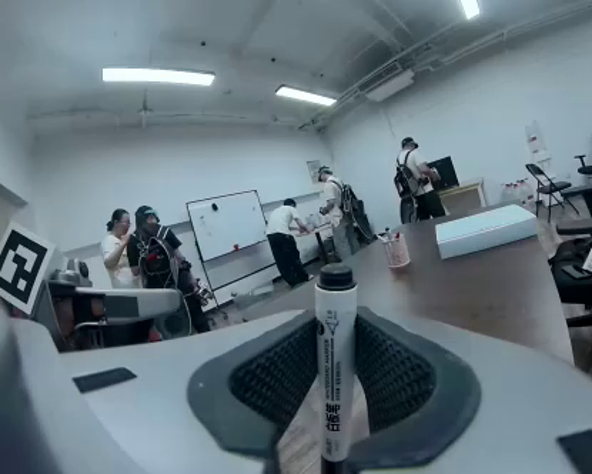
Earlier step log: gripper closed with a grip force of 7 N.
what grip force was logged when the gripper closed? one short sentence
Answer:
The logged grip force was 7 N.
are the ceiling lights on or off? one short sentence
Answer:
The ceiling lights are on.
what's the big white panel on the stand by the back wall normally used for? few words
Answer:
Writing and drawing on
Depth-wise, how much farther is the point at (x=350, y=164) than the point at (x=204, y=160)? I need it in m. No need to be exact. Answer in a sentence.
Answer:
From the camera, the point at (x=350, y=164) is more distant than the point at (x=204, y=160) by 1.4 metres.
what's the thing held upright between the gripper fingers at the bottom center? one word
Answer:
Marker
